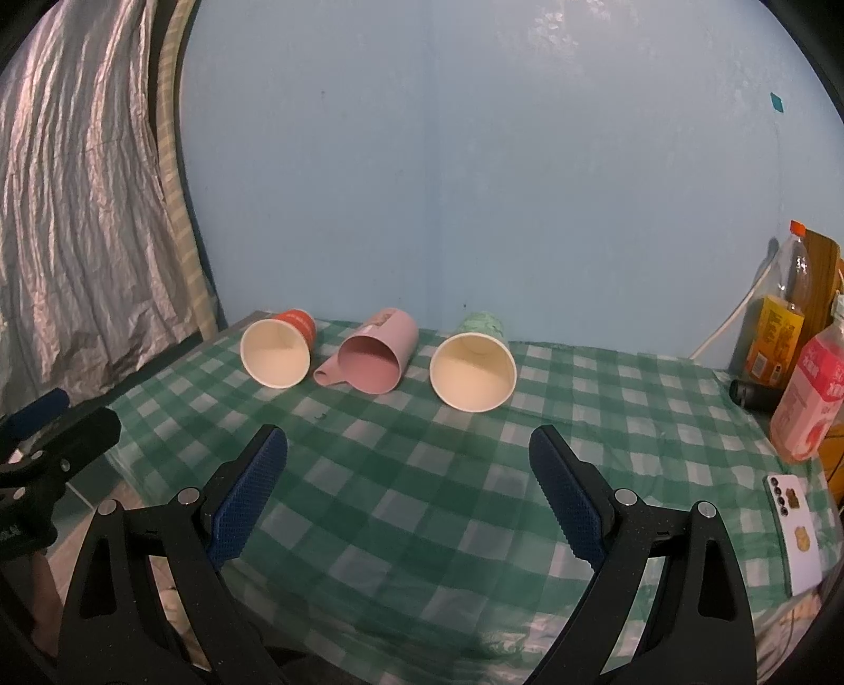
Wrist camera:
- Suppose something hits the orange cup at pixel (277, 345) on the side opposite the green patterned paper cup at pixel (473, 367). Does the orange cup at pixel (277, 345) move left or right in the image?
= right
- An arm moving in from the image's left side grabs the first object it reaches horizontally. Which is it, the green patterned paper cup at pixel (473, 367) or the orange cup at pixel (277, 345)?
= the orange cup
